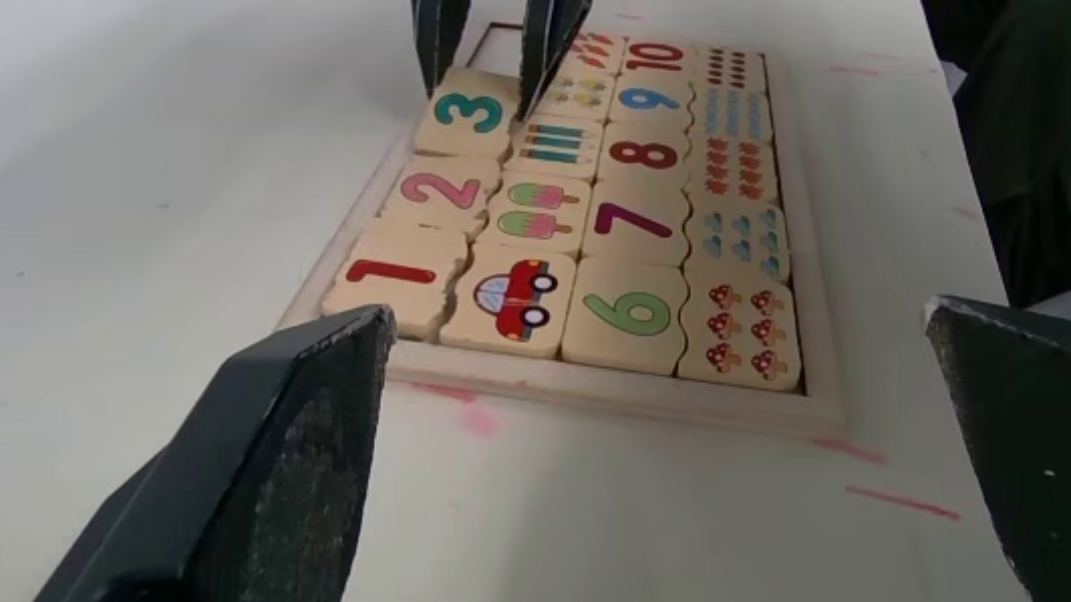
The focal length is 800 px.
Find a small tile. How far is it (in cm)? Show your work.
Pixel: (625, 311)
Opposite edges: (573, 308), (679, 323)
Size in pixels = sqrt((679 - 573)^2 + (323 - 308)^2) = 107 px
Real size ≈ 2.6 cm
Distance from the camera = focal length * real size / size in pixels = 800 * 2.6 / 107 = 19.4 cm
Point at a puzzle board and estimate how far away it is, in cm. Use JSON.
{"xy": [635, 270], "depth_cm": 20.8}
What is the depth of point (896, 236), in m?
0.24
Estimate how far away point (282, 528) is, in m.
0.07
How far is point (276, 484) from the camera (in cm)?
6.6
